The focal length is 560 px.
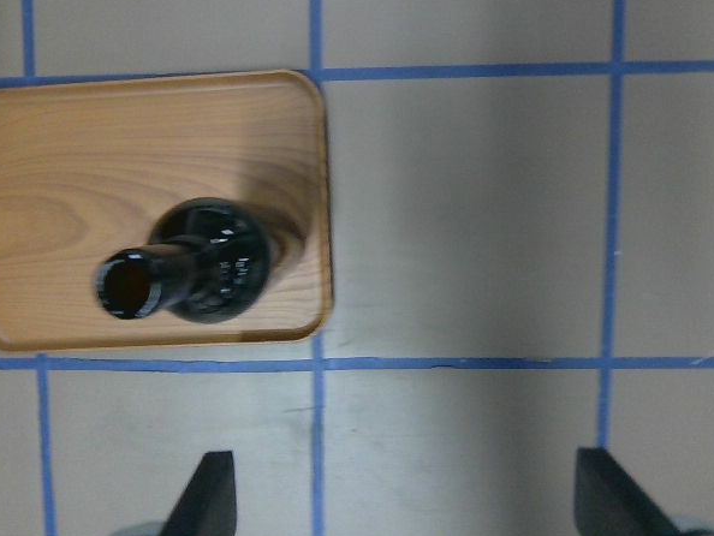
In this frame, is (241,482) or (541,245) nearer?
(541,245)

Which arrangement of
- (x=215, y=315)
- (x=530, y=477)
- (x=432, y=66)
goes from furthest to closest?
(x=530, y=477) > (x=432, y=66) > (x=215, y=315)

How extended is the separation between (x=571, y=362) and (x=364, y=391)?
176mm

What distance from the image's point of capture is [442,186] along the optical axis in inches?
18.07

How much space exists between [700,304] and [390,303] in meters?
0.257

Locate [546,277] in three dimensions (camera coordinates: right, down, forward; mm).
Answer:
(158, 7, 462)

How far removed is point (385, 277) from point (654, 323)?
8.95 inches

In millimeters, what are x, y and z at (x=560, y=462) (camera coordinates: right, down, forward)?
(174, 166, 477)

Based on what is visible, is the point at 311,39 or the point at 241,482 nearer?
the point at 311,39

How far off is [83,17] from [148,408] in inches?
13.23

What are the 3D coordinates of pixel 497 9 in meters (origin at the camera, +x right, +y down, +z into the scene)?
(0.113, -0.209, 0.443)

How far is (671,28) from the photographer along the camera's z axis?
43.8 cm

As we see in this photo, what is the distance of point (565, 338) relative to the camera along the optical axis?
0.467m

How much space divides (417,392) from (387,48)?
288 millimetres

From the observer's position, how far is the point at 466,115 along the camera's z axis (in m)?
0.453

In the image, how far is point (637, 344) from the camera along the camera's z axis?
18.27 inches

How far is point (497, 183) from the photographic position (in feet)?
1.499

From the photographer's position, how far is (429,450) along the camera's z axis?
48.2 centimetres

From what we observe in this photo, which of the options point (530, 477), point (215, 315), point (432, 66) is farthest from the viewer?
point (530, 477)

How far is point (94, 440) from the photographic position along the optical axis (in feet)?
1.626

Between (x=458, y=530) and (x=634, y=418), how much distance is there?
17.9 cm

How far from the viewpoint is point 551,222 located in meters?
0.458
